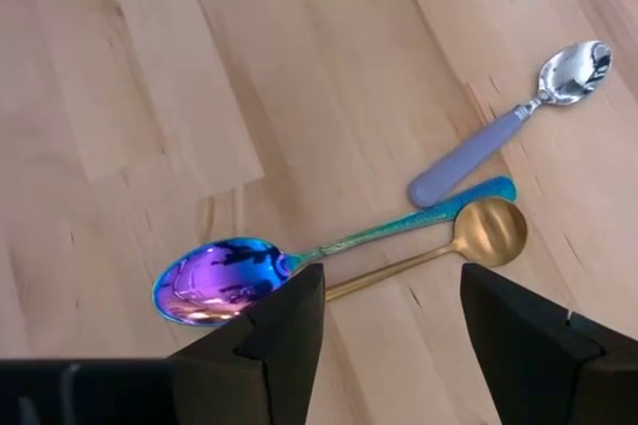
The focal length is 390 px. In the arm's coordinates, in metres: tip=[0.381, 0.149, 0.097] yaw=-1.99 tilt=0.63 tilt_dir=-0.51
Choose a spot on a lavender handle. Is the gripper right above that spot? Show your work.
Lavender handle: at (471, 155)
Going straight down, the gripper lands at: (367, 297)
Error right in the image ≈ 0.062 m
Error up in the image ≈ 0.084 m
Image right, in the arm's axes = (cos(yaw), sin(yaw)) = (cos(-1.99), sin(-1.99)) = (-0.407, -0.913)
Image up, in the arm's axes = (-sin(yaw), cos(yaw)) = (0.913, -0.407)
Move = error right × image right + error up × image up = 0.062 × (-0.407, -0.913) + 0.084 × (0.913, -0.407) = (0.051, -0.091) m
Target = tip + move = (0.381, 0.149) + (0.051, -0.091) = (0.432, 0.058) m
Distance to move = √(0.051² + (-0.091)²) = 0.104 m
Lined up (within 0.02 m)? 0.104 ≥ 0.02, so no
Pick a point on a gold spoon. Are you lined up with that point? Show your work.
Gold spoon: at (491, 228)
Going straight down, the gripper lands at: (367, 297)
Error right in the image ≈ 0.068 m
Error up in the image ≈ 0.037 m
Image right, in the arm's axes = (cos(yaw), sin(yaw)) = (cos(-1.99), sin(-1.99)) = (-0.407, -0.913)
Image up, in the arm's axes = (-sin(yaw), cos(yaw)) = (0.913, -0.407)
Move = error right × image right + error up × image up = 0.068 × (-0.407, -0.913) + 0.037 × (0.913, -0.407) = (0.006, -0.077) m
Target = tip + move = (0.381, 0.149) + (0.006, -0.077) = (0.387, 0.072) m
Distance to move = √(0.006² + (-0.077)²) = 0.077 m
Lined up (within 0.02 m)? 0.077 ≥ 0.02, so no
